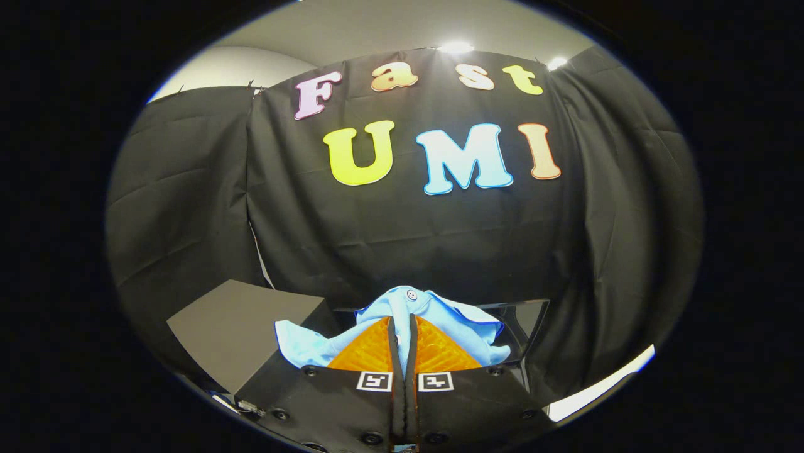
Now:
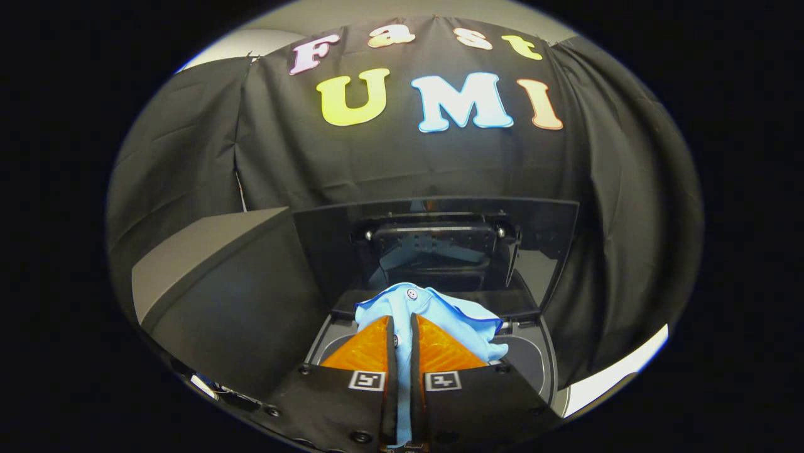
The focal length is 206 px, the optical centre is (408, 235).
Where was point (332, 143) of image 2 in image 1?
[343, 202]
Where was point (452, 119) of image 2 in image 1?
[455, 181]
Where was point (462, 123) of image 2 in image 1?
[465, 185]
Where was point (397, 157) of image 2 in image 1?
[405, 219]
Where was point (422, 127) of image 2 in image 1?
[427, 189]
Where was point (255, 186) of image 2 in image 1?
[270, 238]
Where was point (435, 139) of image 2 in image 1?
[440, 202]
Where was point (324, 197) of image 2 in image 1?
[338, 255]
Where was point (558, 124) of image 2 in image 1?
[556, 172]
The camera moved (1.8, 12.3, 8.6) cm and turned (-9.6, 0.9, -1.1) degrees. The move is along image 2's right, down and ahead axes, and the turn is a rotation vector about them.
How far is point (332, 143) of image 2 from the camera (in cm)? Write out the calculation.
Match in image 1: (343, 202)
Lens distortion: too large to triangulate
Depth by eye ≈ 73.0 cm
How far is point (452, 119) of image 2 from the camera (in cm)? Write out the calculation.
Match in image 1: (455, 181)
Lens distortion: too large to triangulate
Depth by eye ≈ 63.3 cm
